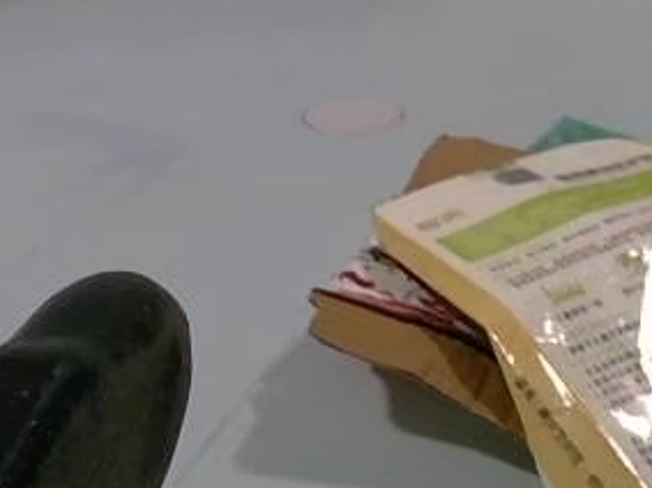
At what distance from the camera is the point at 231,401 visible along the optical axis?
269mm

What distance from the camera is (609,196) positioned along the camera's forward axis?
0.263 m

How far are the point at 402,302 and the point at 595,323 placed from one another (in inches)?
2.16

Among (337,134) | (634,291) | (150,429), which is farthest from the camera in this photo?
(337,134)

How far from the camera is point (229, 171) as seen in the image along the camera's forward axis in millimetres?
418

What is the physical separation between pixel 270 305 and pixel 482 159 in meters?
0.091

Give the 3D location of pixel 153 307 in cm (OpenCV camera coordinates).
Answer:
(-1.8, 0.7, 9.9)

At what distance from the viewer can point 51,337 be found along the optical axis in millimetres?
85

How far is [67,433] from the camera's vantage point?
0.072 metres

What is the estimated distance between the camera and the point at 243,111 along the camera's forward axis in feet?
1.593

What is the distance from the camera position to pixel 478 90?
0.490m

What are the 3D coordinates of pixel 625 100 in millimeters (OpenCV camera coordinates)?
(155, -75, 470)

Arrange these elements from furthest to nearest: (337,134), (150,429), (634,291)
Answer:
(337,134)
(634,291)
(150,429)

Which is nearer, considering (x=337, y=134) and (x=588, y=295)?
(x=588, y=295)

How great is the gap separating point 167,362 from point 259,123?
377 millimetres

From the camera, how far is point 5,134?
479mm

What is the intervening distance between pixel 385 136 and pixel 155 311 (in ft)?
1.149

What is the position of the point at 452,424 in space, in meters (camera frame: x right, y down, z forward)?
(0.035, 0.050, 0.253)

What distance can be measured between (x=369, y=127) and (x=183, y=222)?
0.387ft

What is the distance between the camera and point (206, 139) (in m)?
0.454

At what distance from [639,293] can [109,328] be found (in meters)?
0.169
